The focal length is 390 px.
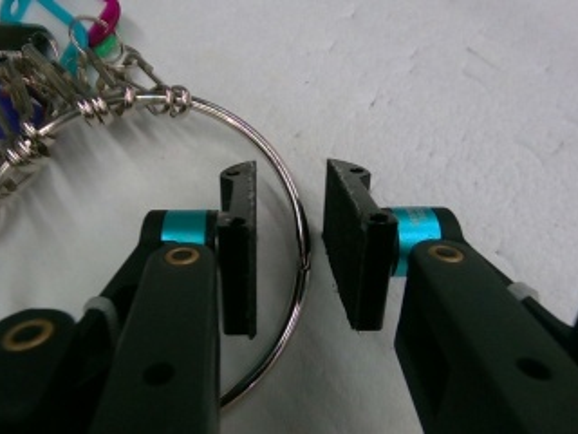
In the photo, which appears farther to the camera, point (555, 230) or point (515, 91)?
point (515, 91)

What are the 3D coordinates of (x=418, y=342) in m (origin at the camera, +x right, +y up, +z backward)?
(0.022, -0.021, -0.068)

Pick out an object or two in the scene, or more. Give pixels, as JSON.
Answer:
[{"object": "key ring", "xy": [298, 225]}]

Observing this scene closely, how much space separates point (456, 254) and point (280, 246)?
4.9 centimetres

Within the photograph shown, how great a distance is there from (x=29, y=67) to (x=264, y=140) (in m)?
0.068

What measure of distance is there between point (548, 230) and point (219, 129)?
100mm

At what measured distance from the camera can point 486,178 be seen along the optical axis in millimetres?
121

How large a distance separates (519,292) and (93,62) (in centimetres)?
12.2

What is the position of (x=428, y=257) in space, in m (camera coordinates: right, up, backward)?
(0.024, -0.007, -0.070)

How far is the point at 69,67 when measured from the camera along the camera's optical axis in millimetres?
111

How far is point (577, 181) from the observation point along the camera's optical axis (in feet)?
0.399

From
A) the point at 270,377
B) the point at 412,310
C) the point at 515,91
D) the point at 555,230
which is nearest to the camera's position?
the point at 412,310

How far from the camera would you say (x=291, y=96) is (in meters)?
0.131

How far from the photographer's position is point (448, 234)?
80 millimetres

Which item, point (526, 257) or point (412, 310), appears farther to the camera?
point (526, 257)

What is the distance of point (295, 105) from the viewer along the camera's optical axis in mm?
130

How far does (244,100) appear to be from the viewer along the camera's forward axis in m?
0.130

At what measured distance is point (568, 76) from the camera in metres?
0.139
